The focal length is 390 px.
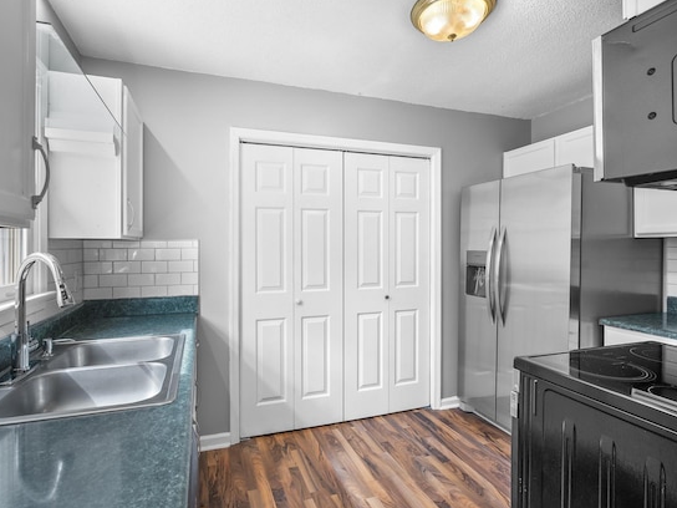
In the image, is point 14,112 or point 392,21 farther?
point 392,21

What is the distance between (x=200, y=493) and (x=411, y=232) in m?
2.20

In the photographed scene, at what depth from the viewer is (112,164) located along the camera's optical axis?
1732mm

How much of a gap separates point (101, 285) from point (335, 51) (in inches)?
76.9

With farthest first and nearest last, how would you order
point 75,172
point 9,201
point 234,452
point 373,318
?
point 373,318 > point 234,452 > point 75,172 > point 9,201

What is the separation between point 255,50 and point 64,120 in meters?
1.16

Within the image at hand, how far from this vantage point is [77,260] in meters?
2.19

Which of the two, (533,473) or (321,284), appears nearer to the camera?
(533,473)

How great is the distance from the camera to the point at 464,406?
309 centimetres

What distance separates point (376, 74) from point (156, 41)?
1314mm

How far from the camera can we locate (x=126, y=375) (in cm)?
133

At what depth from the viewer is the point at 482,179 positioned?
329 centimetres

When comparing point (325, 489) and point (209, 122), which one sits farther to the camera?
point (209, 122)

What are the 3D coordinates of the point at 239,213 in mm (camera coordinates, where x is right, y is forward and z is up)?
(-662, 2559, 269)

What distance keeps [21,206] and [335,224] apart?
2.16m

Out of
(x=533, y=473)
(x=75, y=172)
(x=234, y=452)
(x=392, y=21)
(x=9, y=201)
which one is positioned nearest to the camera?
(x=9, y=201)

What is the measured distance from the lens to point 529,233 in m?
2.52

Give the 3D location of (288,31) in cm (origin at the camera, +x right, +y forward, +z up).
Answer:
(-27, 203, 116)

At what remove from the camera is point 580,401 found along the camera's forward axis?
107 centimetres

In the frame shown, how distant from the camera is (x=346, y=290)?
9.39 ft

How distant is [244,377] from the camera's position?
8.49 feet

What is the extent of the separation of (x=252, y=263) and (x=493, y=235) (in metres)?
1.68

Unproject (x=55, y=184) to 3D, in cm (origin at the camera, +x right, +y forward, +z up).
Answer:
(-124, 165, 30)
